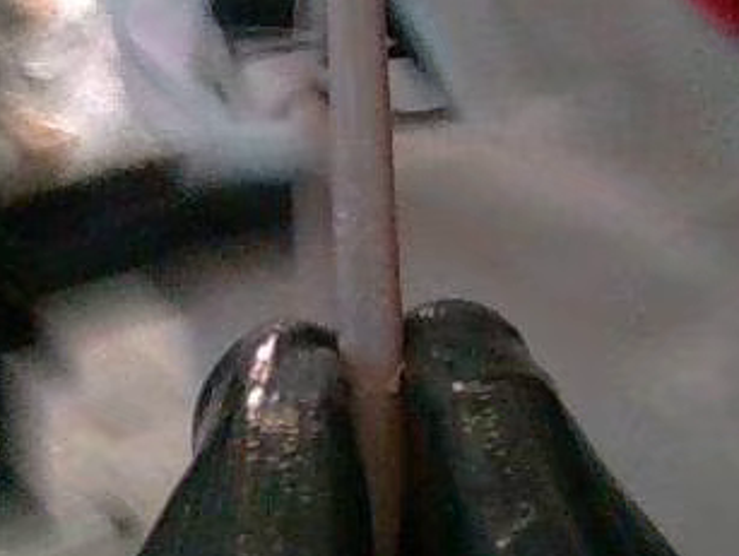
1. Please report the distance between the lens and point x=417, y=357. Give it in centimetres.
About 8.4 centimetres.
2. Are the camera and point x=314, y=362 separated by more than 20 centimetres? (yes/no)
No.
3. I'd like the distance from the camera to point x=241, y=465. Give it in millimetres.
About 67 millimetres.
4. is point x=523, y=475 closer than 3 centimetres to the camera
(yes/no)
No.
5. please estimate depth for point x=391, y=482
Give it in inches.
About 3.1 inches.
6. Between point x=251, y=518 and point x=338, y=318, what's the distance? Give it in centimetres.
About 2.9 centimetres.
